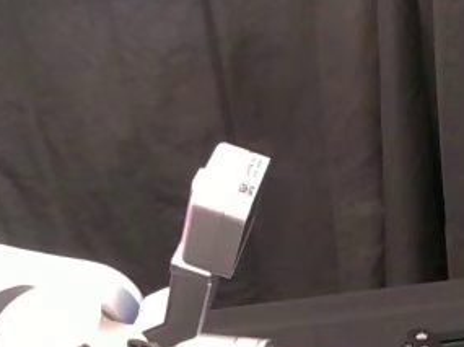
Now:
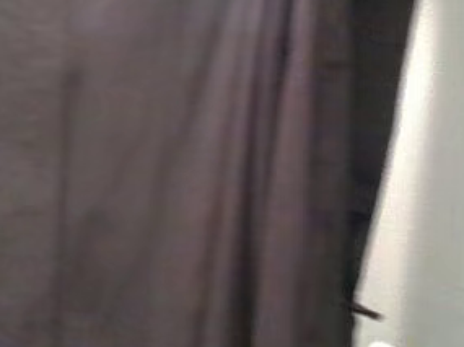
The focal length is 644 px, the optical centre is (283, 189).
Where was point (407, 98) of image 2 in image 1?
out of view
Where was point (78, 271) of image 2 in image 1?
[239, 81]
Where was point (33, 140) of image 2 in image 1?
out of view
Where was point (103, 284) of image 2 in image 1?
[266, 90]
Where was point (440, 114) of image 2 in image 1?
out of view
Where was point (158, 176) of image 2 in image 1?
out of view
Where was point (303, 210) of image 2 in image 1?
out of view
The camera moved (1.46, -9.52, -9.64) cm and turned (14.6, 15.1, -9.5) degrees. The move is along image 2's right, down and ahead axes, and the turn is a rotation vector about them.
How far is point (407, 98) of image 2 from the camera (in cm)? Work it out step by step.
Same point in image 1: out of view, so can't triangulate
Depth ≈ 138.8 cm
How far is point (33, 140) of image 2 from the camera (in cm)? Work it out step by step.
Same point in image 1: out of view, so can't triangulate
Depth ≈ 119.8 cm
